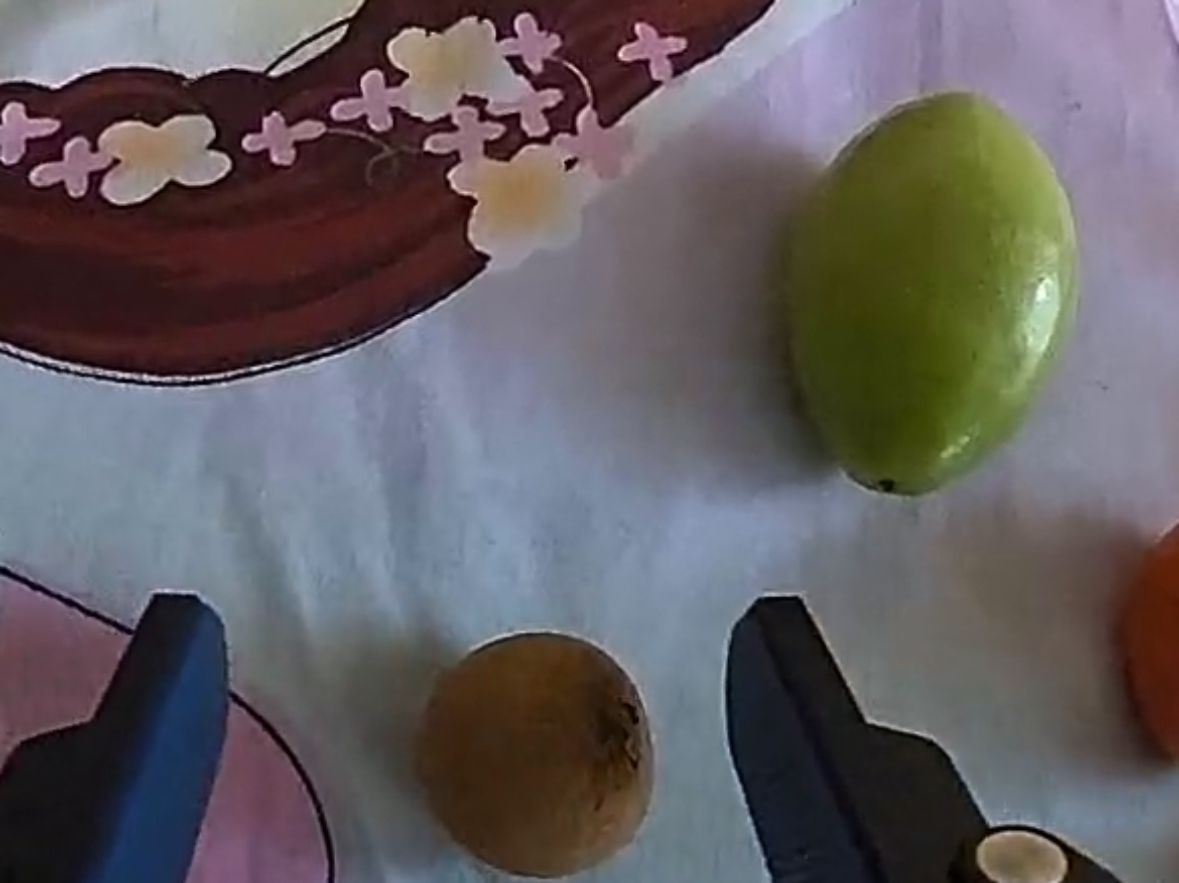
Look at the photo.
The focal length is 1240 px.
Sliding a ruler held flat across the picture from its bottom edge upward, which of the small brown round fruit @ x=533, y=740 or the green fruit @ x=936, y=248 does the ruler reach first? The small brown round fruit.
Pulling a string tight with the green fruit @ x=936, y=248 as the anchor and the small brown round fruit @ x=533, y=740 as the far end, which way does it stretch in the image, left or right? Left.
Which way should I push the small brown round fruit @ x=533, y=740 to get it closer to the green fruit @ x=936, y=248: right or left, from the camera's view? Right.
